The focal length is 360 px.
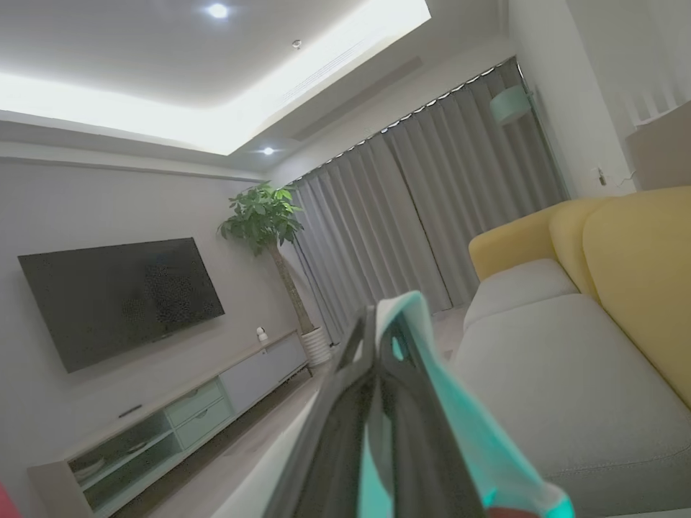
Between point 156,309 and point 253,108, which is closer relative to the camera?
point 156,309

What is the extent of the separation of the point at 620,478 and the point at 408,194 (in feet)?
11.776

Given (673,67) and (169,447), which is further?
(169,447)

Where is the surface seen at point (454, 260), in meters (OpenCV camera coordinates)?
(1.197, 0.018, 3.822)

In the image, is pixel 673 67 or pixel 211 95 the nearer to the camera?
pixel 673 67

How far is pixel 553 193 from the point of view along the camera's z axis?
3353 millimetres

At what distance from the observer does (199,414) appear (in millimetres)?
2327

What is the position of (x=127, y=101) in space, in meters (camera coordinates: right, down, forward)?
(-1.735, -1.255, 3.031)

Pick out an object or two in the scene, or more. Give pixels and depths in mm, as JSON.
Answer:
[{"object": "potted plant", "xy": [260, 215], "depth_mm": 3696}, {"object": "low cabinet", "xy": [202, 419], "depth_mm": 2335}, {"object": "wall-mounted TV", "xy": [122, 297], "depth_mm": 2543}]

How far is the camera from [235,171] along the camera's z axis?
423.6 centimetres

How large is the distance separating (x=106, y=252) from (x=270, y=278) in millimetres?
1673

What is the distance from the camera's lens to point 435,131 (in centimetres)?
375.7

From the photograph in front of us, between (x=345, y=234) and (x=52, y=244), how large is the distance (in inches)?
105.89

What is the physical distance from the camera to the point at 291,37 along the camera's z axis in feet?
9.706

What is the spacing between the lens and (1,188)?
2275 millimetres

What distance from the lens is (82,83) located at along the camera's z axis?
2.684m

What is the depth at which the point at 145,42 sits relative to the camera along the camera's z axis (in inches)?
99.33

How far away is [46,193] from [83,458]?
171.4cm
